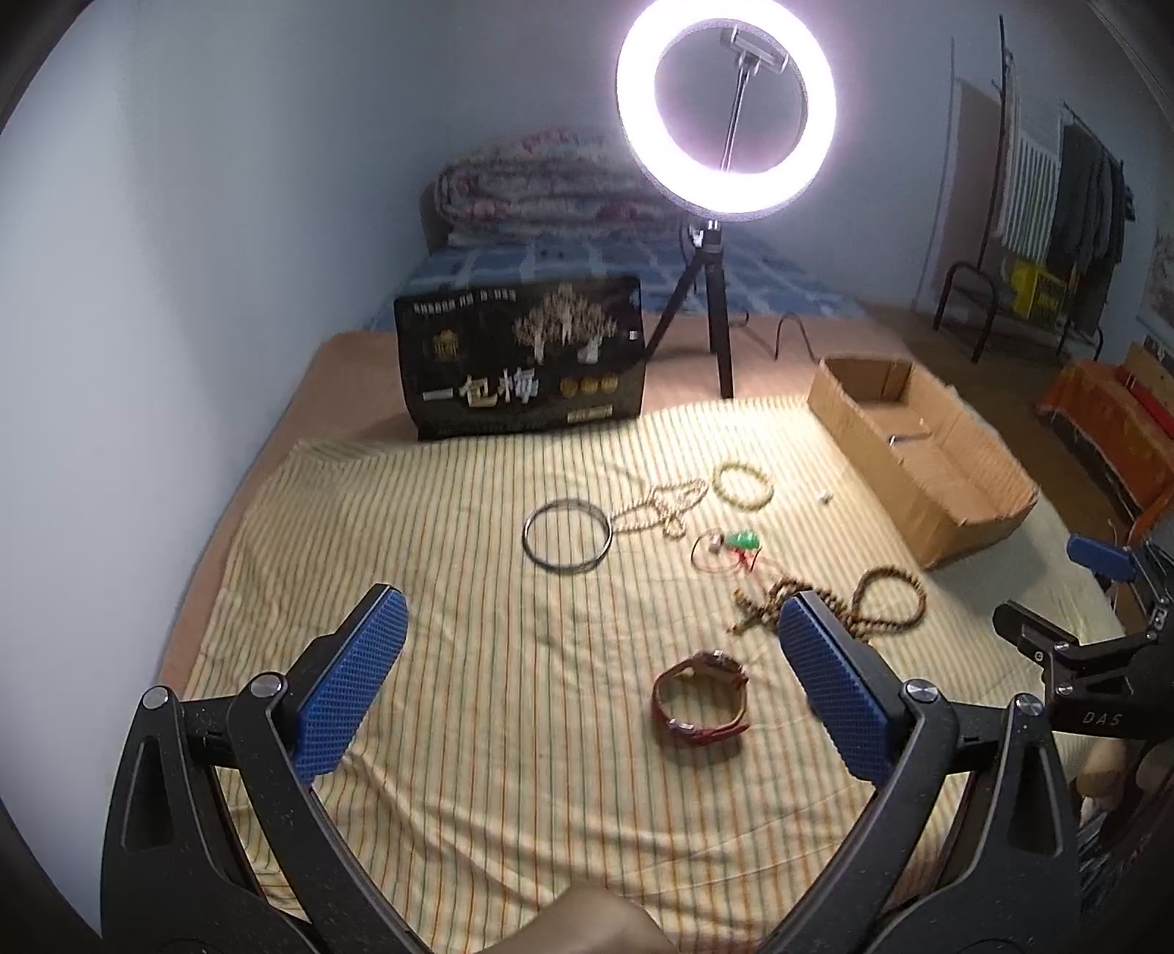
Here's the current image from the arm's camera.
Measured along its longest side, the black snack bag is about 234 millimetres.
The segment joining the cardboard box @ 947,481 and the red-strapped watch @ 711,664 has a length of 359 millimetres.
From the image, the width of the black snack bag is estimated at 143 millimetres.
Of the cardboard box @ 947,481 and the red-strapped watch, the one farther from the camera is the cardboard box.
